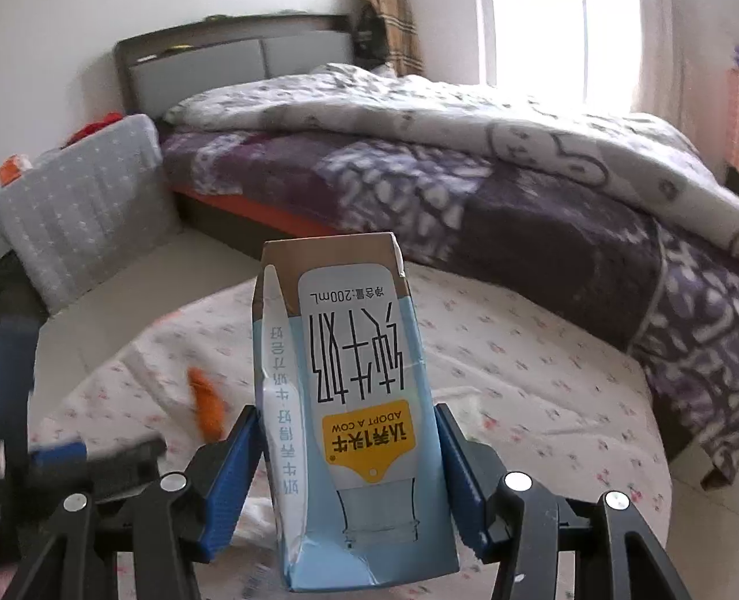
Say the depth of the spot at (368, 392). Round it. 10 centimeters
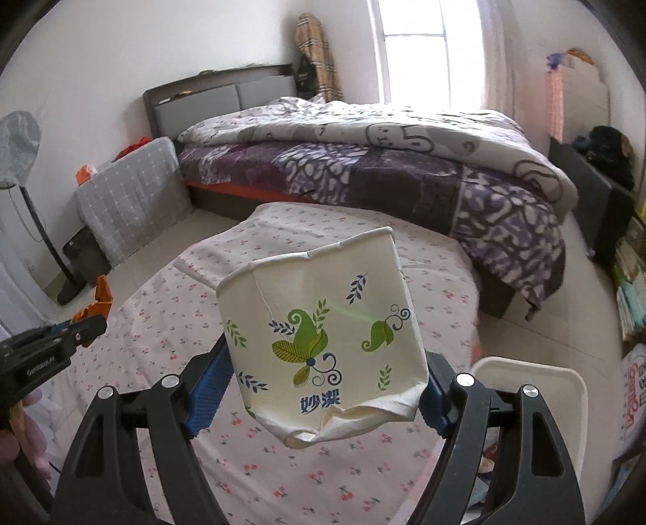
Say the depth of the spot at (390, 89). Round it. 207 centimeters
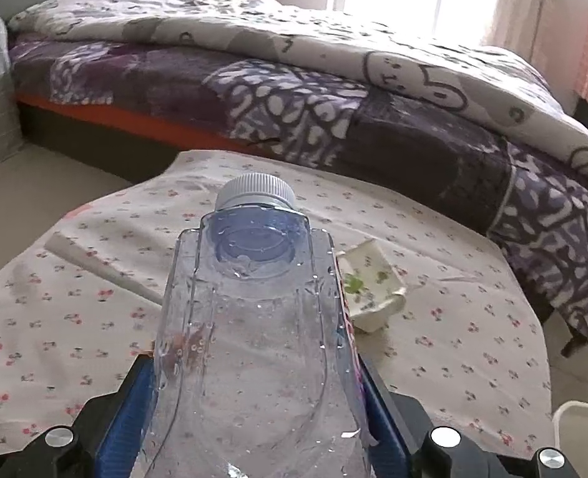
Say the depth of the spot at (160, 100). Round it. 74 centimeters
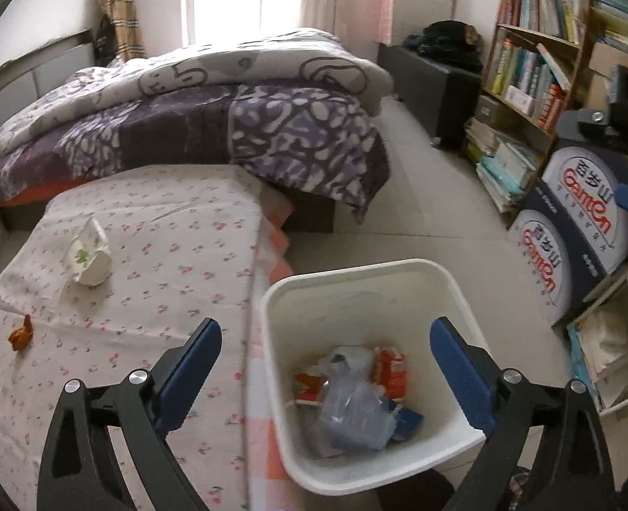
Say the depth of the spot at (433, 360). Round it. 34 centimeters
